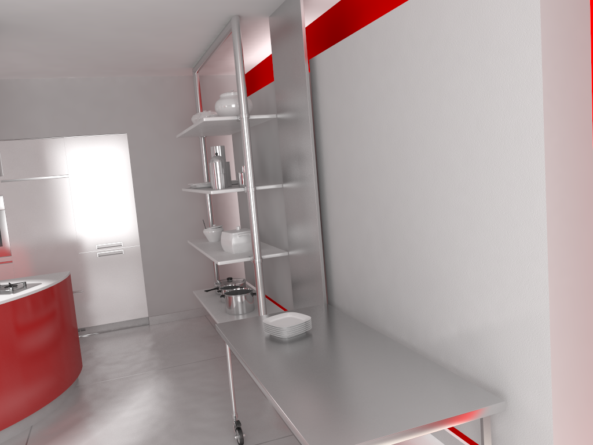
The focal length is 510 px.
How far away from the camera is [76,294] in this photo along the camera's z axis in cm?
523

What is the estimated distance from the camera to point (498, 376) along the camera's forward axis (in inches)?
74.1

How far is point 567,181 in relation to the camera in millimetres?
1611

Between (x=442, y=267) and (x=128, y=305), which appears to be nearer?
(x=442, y=267)

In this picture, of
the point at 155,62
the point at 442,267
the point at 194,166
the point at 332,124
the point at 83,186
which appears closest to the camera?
the point at 442,267

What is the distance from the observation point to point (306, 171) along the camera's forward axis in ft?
10.7

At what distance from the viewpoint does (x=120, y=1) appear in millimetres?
3021

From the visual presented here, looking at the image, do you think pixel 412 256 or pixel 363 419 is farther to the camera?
pixel 412 256

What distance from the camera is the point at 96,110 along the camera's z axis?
17.0ft

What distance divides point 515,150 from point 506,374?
2.61 feet

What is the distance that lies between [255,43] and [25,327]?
2.77 metres

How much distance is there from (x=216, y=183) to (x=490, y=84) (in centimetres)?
244

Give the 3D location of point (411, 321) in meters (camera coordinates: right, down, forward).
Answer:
(0.54, 0.47, 2.41)

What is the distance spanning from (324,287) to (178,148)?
293 cm

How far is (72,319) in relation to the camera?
3.95 metres

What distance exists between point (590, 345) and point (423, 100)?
43.2 inches

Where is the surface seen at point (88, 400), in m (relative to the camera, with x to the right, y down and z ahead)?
(-1.50, 1.29, 3.71)

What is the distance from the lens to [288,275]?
4068 millimetres

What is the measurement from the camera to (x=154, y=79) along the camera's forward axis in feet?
17.5

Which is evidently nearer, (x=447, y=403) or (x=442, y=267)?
(x=447, y=403)

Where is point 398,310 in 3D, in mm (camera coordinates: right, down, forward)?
(497, 429, 2514)

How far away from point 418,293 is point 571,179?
900 millimetres

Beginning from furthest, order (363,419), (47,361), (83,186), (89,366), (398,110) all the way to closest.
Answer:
(83,186)
(89,366)
(47,361)
(398,110)
(363,419)
